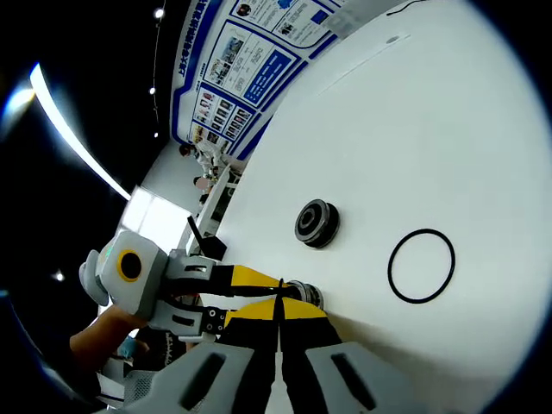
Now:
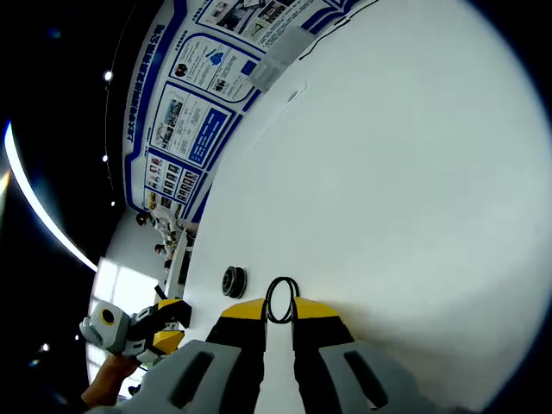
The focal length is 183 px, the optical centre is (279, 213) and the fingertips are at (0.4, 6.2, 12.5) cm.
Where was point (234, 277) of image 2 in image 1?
[325, 216]
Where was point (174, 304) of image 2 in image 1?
[204, 240]
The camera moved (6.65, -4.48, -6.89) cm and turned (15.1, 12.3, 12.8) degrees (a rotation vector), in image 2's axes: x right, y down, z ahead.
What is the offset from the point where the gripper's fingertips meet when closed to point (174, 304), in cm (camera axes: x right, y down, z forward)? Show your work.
Match in image 1: (204, 240)
Lens distortion: too large to triangulate
Estimated depth ≈ 20.0 cm
Right of the camera ≈ -14.6 cm
Down from the camera ≈ 12.7 cm
From the fingertips = (right, down, depth) - fingertips = (-14.6, 12.7, 20.0) - (0.4, 6.2, 12.5) = (-15.0, 6.5, 7.5) cm
Between the fingers? no
